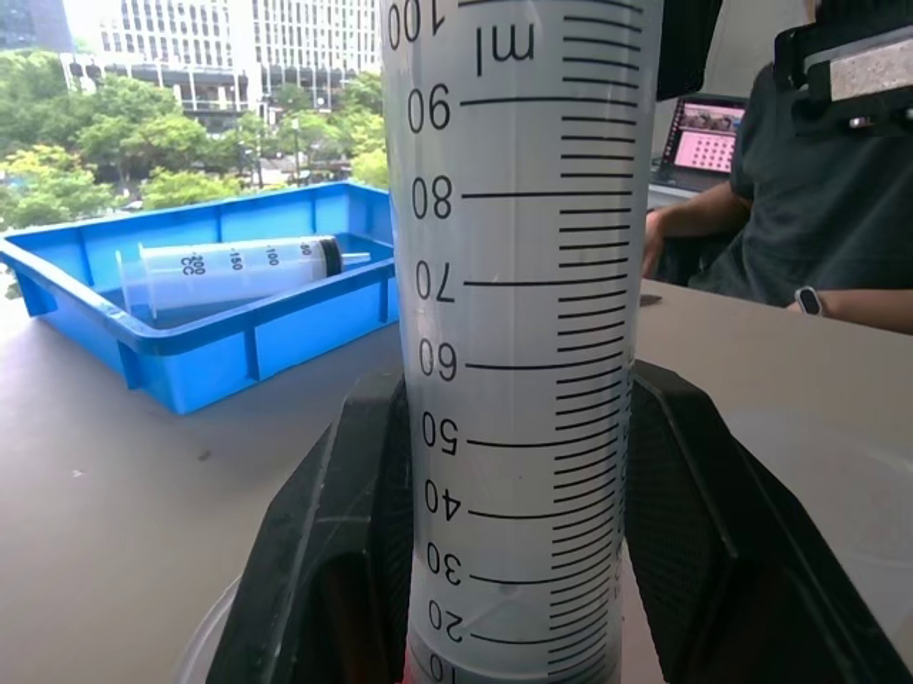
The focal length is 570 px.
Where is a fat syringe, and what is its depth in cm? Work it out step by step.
Pixel: (236, 271)
Edges: (123, 287), (342, 271)
Size in the image = sqrt((342 - 123)^2 + (287 - 271)^2) = 220 px
Actual size: about 15.1 cm
Depth = focal length * actual size / size in the image = 570 * 15.1 / 220 = 39.1 cm
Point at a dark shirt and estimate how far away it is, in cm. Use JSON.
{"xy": [799, 215], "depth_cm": 85.0}
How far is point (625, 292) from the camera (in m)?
0.07
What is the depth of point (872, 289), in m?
0.81
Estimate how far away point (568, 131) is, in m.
0.06
